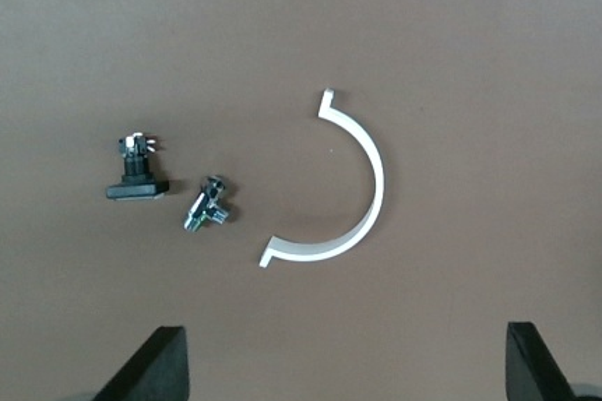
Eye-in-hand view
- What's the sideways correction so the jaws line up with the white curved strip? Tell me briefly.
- About 3.9 inches left, I think.
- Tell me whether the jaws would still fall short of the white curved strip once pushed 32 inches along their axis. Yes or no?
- no
